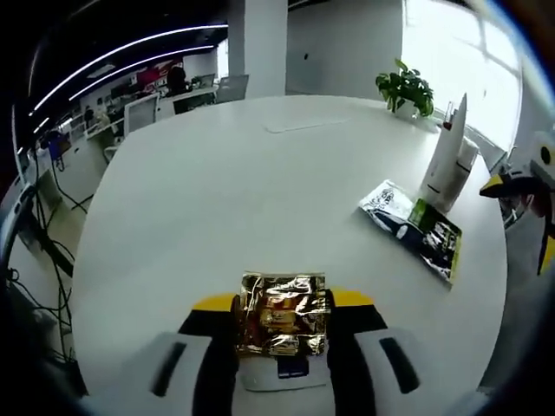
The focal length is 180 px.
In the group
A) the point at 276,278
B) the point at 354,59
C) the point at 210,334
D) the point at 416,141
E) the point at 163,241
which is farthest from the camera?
the point at 354,59

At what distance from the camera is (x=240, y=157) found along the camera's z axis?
30.7cm

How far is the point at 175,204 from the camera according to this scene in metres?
0.215

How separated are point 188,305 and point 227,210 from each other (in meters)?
0.117

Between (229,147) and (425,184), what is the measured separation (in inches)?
14.15

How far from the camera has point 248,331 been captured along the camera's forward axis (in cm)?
9.6

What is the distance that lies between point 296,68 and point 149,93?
2814mm

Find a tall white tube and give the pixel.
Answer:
(447,160)

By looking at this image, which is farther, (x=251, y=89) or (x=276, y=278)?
(x=251, y=89)

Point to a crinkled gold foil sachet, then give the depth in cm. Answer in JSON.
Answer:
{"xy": [284, 322], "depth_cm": 9.7}

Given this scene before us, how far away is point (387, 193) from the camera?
231mm

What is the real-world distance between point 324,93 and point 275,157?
2951mm

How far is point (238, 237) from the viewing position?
0.587 ft

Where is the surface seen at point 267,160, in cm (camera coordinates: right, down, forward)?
(-2.3, -7.9, 29.7)

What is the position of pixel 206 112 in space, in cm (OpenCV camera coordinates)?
(-30.9, -39.7, 63.7)

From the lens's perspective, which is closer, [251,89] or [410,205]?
[410,205]

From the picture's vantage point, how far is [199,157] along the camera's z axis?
31.4cm

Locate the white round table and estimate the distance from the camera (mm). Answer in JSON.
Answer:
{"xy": [225, 199], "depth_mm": 222}

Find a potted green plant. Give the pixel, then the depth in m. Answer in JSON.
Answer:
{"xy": [406, 87], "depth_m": 0.628}

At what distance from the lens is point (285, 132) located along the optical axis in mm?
406

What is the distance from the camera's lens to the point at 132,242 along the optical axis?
0.164 metres
